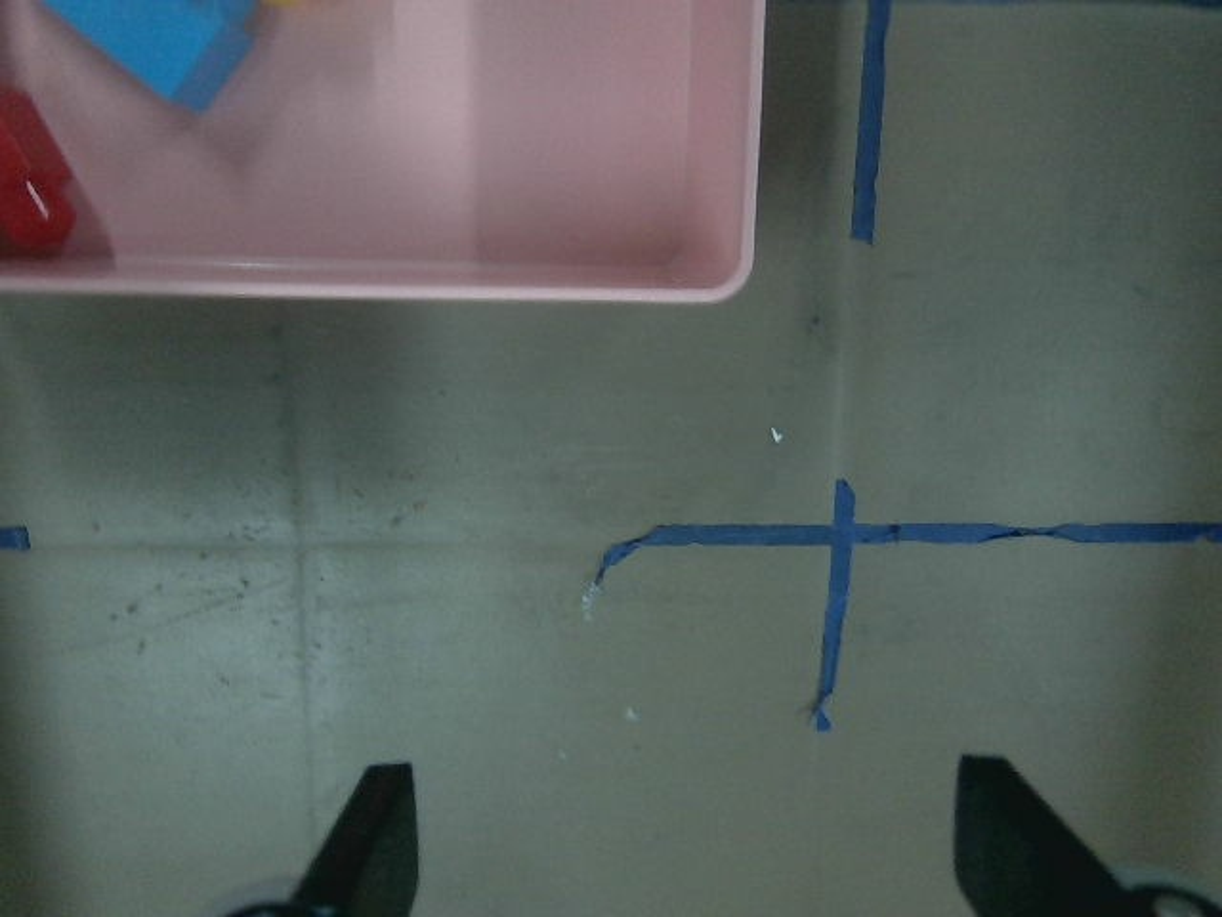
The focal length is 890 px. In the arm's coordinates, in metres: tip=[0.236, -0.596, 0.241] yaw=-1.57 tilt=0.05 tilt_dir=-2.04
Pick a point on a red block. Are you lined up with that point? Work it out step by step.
Red block: at (35, 211)
Going straight down, the gripper lands at: (618, 512)
Gap right in the image ≈ -0.230 m
Gap up in the image ≈ 0.133 m
Image right, in the arm's axes = (cos(yaw), sin(yaw)) = (cos(-1.57), sin(-1.57)) = (0.001, -1.000)
Image up, in the arm's axes = (-sin(yaw), cos(yaw)) = (1.000, 0.001)
Move = gap right * image right + gap up * image up = -0.230 * (0.001, -1.000) + 0.133 * (1.000, 0.001) = (0.133, 0.230) m
Goal = tip + move = (0.236, -0.596) + (0.133, 0.230) = (0.369, -0.366) m
Distance to move = sqrt(0.133^2 + 0.230^2) = 0.266 m
Lined up (within 0.02 m)? 0.266 >= 0.02, so no
